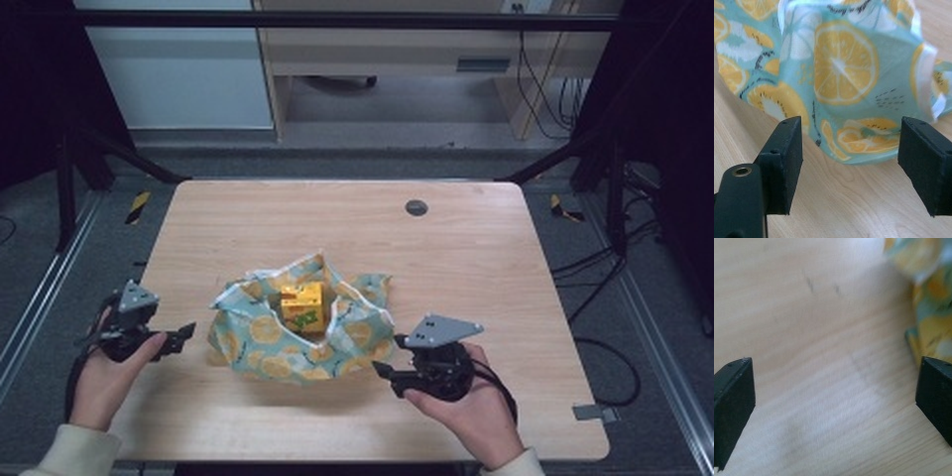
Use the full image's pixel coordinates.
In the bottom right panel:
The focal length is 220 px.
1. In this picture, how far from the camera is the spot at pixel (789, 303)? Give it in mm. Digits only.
192
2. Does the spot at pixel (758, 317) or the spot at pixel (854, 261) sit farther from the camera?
spot at pixel (854, 261)
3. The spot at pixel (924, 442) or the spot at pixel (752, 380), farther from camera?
spot at pixel (924, 442)
